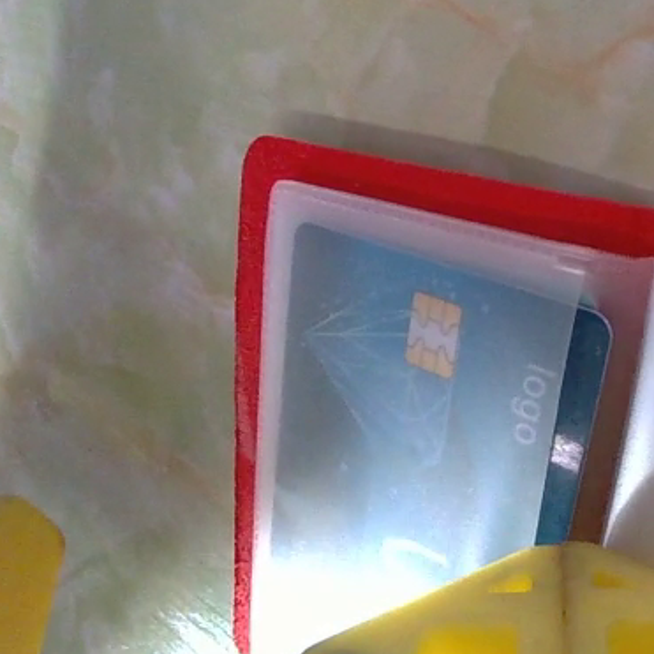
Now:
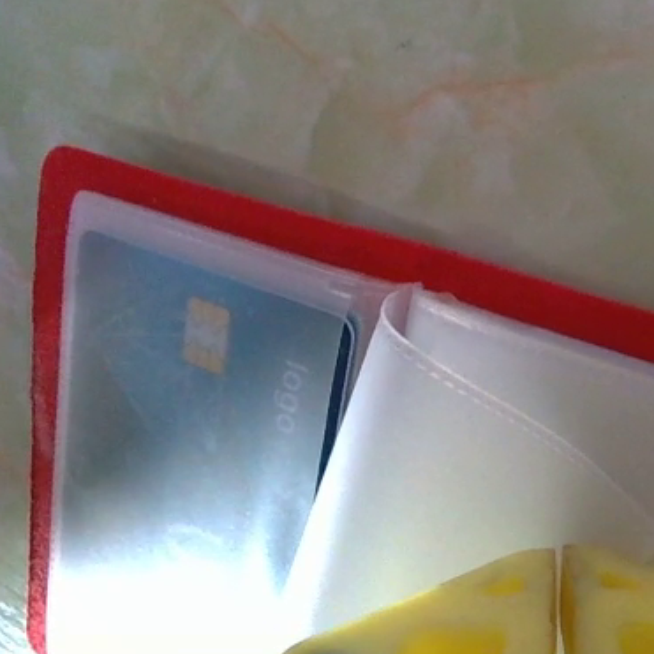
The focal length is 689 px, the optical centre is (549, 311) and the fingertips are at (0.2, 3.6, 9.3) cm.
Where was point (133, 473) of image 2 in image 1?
[346, 481]
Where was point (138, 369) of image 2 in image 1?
[355, 371]
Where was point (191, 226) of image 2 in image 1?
[392, 213]
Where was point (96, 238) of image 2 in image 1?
[309, 231]
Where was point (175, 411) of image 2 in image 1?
[395, 417]
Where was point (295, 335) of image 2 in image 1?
[540, 334]
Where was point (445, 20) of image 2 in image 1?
out of view
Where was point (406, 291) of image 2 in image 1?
[649, 267]
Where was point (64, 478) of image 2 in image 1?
[268, 481]
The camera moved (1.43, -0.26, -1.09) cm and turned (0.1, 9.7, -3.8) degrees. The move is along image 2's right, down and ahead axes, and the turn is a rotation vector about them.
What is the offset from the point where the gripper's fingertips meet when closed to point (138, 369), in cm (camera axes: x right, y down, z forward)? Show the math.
In image 1: (355, 371)
Lens distortion: too large to triangulate
Estimated depth ≈ 11.5 cm
Right of the camera = (x - centre x) × depth / focal length = (138 - 549) × 11.5 / 689 = -6.9 cm
Down from the camera = (y - centre y) × depth / focal length = (369 - 311) × 11.5 / 689 = 1.0 cm
From the fingertips = (right, down, depth) - fingertips = (-6.9, 1.0, 11.5) - (0.2, 3.6, 9.3) = (-7.1, -2.6, 2.2) cm
Between the fingers? no
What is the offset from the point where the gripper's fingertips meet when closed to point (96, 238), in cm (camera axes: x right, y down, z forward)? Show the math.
In image 1: (309, 231)
Lens distortion: too large to triangulate
Estimated depth ≈ 11.5 cm
Right of the camera = (x - centre x) × depth / focal length = (96 - 549) × 11.5 / 689 = -7.6 cm
Down from the camera = (y - centre y) × depth / focal length = (238 - 311) × 11.5 / 689 = -1.2 cm
From the fingertips = (right, down, depth) - fingertips = (-7.6, -1.2, 11.5) - (0.2, 3.6, 9.3) = (-7.8, -4.8, 2.2) cm
Between the fingers? no
